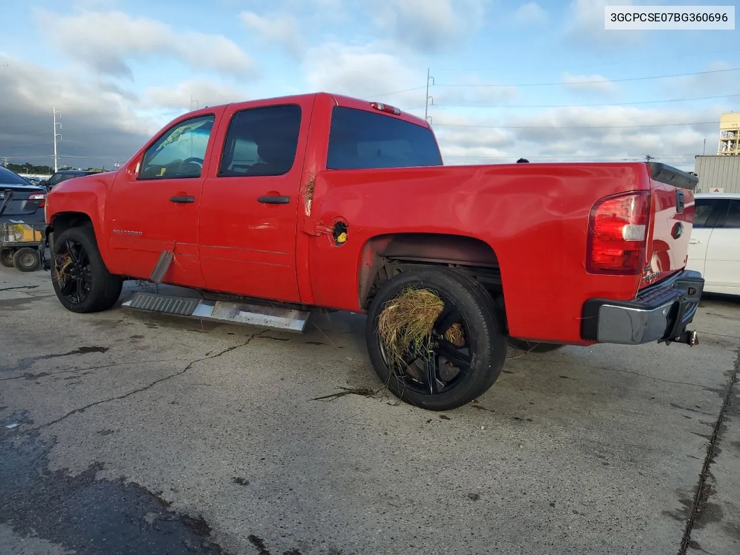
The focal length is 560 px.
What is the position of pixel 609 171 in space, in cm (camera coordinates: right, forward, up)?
(118, 276, 53)

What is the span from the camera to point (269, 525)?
91.1 inches

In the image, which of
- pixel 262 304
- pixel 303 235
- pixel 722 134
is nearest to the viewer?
pixel 303 235

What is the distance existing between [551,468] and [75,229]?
16.9ft

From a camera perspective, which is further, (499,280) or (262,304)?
(262,304)

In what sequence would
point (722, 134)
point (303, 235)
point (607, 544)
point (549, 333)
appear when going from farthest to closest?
point (722, 134)
point (303, 235)
point (549, 333)
point (607, 544)

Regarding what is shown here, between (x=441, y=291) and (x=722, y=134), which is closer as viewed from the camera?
(x=441, y=291)

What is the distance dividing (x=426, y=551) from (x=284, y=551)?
0.55 m

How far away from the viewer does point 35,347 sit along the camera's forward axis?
15.4 ft

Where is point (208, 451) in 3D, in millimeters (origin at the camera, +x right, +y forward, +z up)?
(-852, 2932, -915)

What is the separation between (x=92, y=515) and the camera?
92.3 inches

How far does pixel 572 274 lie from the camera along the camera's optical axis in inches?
114

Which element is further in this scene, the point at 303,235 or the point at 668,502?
the point at 303,235

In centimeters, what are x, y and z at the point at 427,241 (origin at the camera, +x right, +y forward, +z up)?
(37, 354, 23)

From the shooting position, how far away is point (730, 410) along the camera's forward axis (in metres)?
3.74

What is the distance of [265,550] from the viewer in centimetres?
216

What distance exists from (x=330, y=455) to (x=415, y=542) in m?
0.80

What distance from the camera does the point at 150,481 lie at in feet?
8.59

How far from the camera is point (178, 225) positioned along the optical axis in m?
4.72

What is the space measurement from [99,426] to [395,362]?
1.78m

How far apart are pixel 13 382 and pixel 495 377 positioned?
10.7ft

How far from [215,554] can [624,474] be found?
200 cm

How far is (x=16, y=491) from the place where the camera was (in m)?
2.52
